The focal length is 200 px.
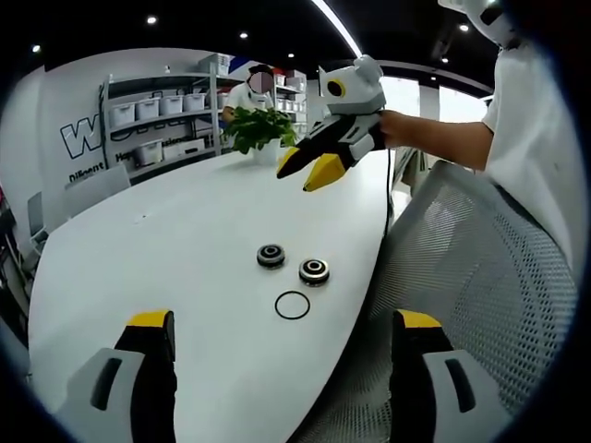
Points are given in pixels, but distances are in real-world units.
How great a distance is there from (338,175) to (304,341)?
183 mm

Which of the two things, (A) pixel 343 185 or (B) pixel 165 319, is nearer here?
(B) pixel 165 319

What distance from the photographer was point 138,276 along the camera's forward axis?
0.844 feet

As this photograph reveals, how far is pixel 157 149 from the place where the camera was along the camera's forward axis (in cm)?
184.6

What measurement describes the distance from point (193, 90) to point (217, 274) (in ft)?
10.724

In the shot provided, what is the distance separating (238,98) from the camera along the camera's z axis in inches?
53.91

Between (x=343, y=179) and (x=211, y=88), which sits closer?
(x=343, y=179)

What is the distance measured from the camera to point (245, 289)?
253 mm

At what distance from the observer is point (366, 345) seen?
0.582ft

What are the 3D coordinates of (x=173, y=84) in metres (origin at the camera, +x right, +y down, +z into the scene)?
(-1.634, -1.946, 1.799)

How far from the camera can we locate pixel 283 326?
0.667ft

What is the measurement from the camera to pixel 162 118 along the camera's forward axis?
1.578 m

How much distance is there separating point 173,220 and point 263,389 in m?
0.446

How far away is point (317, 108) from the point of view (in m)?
5.034

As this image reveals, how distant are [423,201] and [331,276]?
8.15 inches

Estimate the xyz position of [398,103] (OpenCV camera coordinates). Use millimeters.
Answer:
(3036, -3448, 4152)

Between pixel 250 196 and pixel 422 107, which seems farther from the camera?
pixel 422 107

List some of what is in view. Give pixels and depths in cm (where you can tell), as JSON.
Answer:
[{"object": "potted plant", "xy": [259, 129], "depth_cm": 82.5}, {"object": "ring", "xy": [293, 305]}]
